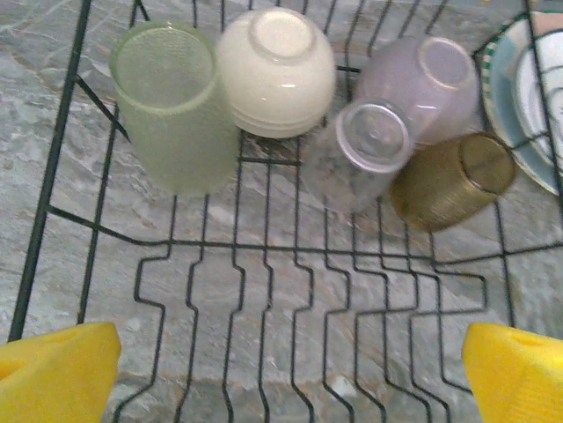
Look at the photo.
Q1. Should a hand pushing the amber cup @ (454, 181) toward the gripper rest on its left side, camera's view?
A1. No.

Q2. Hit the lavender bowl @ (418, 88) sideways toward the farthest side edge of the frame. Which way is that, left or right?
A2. Left.

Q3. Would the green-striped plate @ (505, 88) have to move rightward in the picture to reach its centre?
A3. No.

